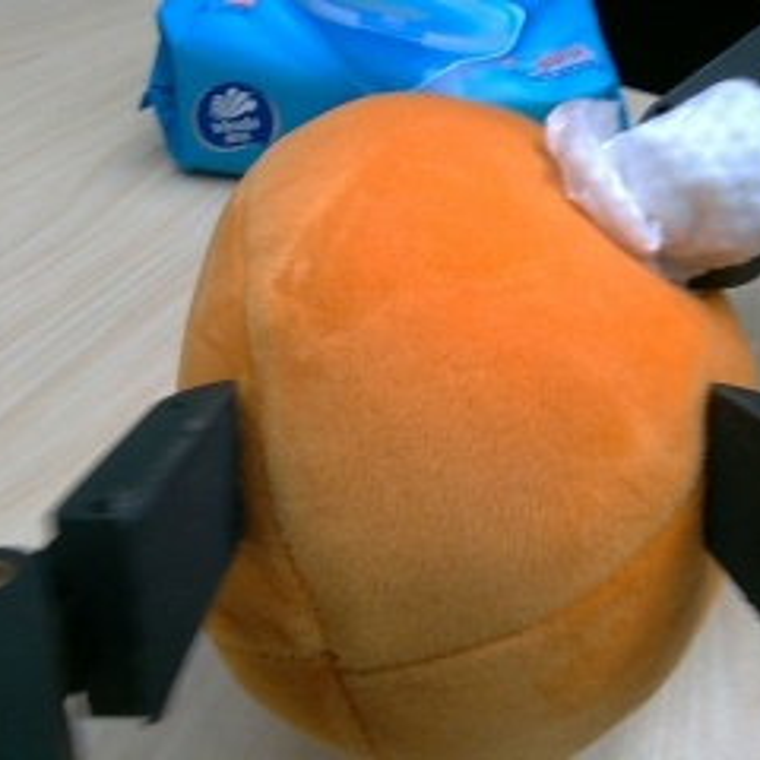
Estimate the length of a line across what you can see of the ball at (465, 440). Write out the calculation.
Actual size ≈ 7.3 cm
Opposite edges: (177, 382), (702, 489)
Size in the image = √((702 - 177)² + (489 - 382)²) = 536 px
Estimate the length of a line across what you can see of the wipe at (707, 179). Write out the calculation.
Actual size ≈ 2.7 cm
Opposite edges: (697, 97), (718, 266)
Size in the image = √((718 - 697)² + (266 - 97)²) = 170 px
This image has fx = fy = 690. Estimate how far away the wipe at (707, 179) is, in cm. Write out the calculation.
Depth = focal length × actual size / size in the image = 690 × 2.7 / 170 = 11.0 cm
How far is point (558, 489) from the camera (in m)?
0.081
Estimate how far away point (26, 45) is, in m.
0.399
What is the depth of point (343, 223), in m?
0.088
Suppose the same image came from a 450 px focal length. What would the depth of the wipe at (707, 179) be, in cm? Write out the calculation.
Depth = focal length × actual size / size in the image = 450 × 2.7 / 170 = 7.1 cm
